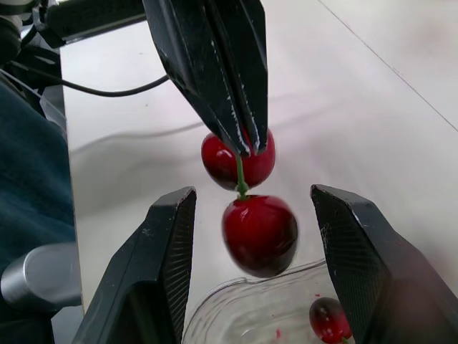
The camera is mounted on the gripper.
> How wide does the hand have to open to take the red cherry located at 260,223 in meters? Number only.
0.023
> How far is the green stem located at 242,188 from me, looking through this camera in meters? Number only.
0.099
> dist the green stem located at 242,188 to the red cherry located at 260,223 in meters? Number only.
0.018
